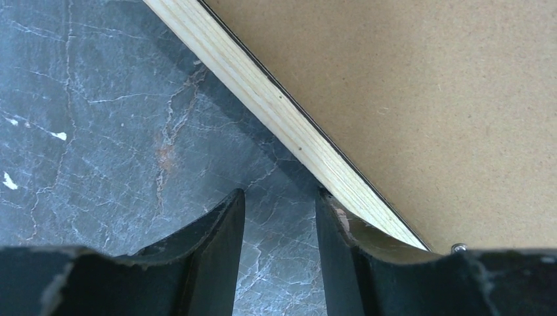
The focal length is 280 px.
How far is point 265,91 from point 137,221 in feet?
0.370

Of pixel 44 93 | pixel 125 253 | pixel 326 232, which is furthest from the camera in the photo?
pixel 125 253

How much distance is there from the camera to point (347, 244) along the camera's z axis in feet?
0.255

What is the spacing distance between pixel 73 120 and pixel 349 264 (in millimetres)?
151

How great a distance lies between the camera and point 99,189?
0.158 metres

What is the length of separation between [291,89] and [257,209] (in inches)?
2.74

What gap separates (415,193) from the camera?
136mm

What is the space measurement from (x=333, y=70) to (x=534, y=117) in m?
0.089

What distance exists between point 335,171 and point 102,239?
0.148 m

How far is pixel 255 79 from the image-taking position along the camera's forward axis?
4.34 inches

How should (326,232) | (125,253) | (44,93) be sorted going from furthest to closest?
(125,253)
(44,93)
(326,232)

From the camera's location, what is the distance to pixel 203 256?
0.230 feet

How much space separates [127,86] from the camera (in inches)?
5.36

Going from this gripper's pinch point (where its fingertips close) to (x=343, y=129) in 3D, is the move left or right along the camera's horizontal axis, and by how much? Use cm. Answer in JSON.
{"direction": "right", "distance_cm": 2.9}

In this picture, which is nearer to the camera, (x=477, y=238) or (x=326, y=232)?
(x=326, y=232)

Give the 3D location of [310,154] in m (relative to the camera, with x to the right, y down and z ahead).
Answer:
(0.012, -0.002, 0.121)

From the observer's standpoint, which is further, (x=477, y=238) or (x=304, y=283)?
(x=304, y=283)

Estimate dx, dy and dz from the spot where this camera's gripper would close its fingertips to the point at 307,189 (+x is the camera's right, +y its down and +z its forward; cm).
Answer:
(1.5, -0.2, 0.1)

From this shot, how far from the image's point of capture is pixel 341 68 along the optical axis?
11.9 centimetres

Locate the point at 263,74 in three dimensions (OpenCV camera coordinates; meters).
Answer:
(-0.007, -0.032, 0.110)

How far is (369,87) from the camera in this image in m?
0.120

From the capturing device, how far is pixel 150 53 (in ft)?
0.427

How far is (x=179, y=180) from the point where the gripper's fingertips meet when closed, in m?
0.054

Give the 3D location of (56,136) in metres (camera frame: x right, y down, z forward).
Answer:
(-0.119, -0.012, 0.148)

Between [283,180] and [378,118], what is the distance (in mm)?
57

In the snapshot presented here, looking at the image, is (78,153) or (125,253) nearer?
(78,153)

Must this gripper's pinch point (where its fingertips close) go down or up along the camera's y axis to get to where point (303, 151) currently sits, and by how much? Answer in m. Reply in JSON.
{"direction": "up", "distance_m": 0.022}
